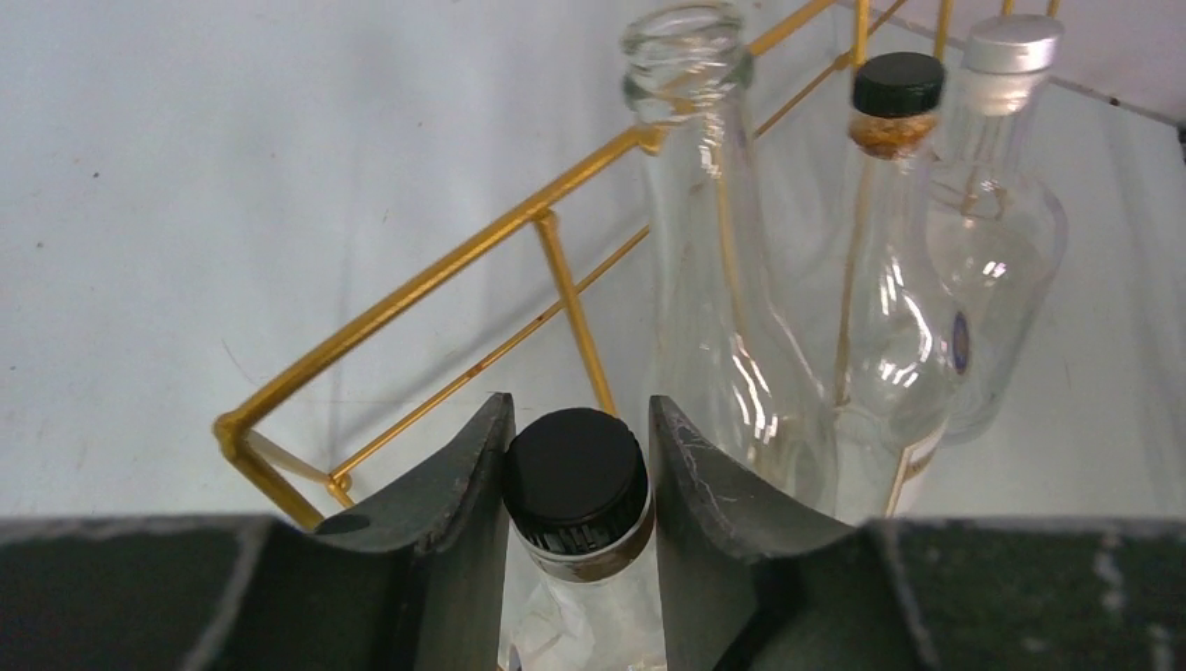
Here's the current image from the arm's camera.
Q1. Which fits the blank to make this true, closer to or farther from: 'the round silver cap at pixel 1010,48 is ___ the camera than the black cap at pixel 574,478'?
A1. Farther from

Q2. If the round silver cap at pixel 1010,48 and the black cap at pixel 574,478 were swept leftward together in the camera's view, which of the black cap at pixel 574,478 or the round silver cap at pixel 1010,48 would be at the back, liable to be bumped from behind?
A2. The round silver cap

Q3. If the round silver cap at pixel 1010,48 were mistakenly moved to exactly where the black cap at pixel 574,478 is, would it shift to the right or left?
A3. Left

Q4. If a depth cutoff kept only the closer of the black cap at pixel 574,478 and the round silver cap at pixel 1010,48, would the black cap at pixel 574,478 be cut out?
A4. No

